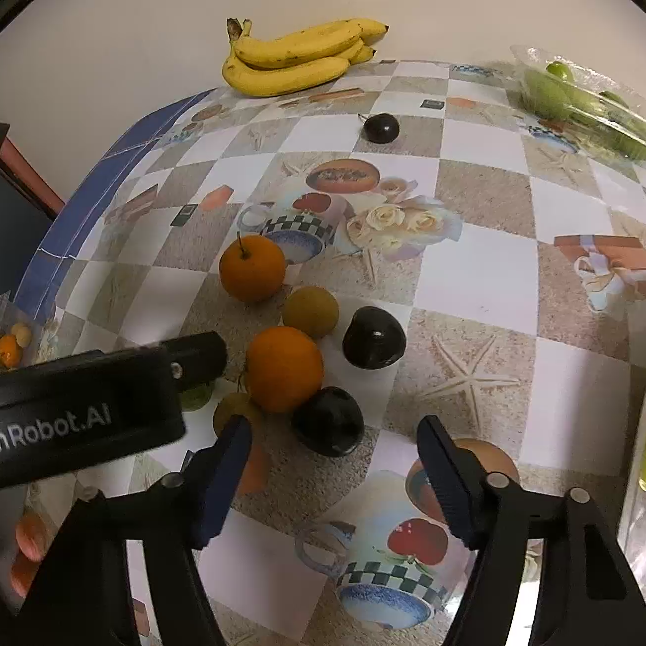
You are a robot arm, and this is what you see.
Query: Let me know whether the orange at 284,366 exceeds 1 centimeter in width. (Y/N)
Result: Y
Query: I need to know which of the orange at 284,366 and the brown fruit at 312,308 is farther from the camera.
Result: the brown fruit
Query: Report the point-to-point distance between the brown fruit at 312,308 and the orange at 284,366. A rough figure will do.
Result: 3 centimeters
